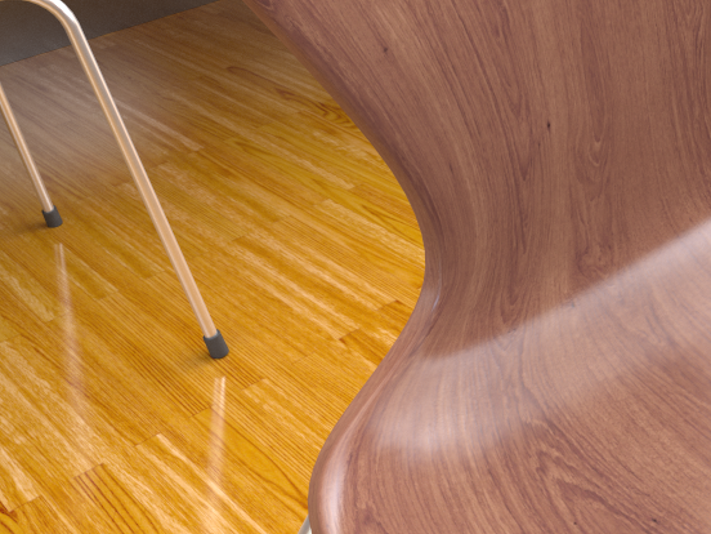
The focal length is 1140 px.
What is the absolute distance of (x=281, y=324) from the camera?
1.11 meters

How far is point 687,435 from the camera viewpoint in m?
0.36

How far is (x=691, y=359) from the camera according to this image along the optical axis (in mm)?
387

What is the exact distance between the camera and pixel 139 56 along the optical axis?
5.88 ft

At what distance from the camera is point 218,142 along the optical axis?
1483 millimetres

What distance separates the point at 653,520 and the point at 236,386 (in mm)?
727

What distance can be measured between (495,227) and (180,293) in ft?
2.73

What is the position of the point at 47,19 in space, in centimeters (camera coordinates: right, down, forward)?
(-49, -39, 183)

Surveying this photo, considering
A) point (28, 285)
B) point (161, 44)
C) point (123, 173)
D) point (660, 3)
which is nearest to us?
point (660, 3)

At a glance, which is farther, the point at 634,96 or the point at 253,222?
the point at 253,222

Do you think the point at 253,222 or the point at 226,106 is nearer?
the point at 253,222

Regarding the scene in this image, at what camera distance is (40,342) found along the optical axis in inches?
44.3

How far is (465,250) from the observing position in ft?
1.21

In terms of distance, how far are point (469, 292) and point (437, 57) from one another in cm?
8

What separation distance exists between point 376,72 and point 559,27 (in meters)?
0.08

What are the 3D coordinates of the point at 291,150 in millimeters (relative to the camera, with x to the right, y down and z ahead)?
(-80, -147, 1440)

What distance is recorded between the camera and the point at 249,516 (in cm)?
89

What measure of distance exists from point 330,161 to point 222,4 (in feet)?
2.29

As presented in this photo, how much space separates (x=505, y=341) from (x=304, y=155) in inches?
41.9

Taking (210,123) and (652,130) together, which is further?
(210,123)

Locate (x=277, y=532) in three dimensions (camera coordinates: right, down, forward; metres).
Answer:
(-0.06, 0.20, 0.87)

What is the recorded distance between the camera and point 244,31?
6.06ft

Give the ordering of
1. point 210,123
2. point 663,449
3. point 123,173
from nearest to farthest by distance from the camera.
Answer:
point 663,449, point 123,173, point 210,123
